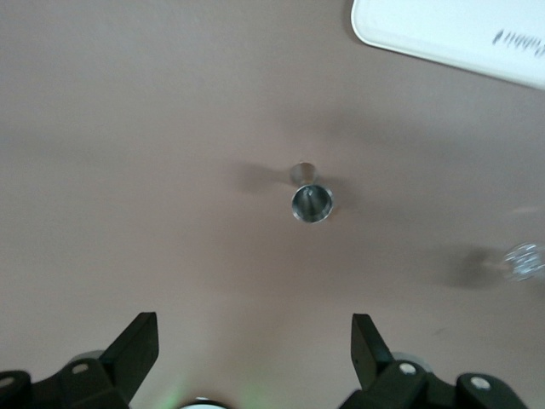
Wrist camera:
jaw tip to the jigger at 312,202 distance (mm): 242
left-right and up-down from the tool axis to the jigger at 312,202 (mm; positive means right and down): 54, -49
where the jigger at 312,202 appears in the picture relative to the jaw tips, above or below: above
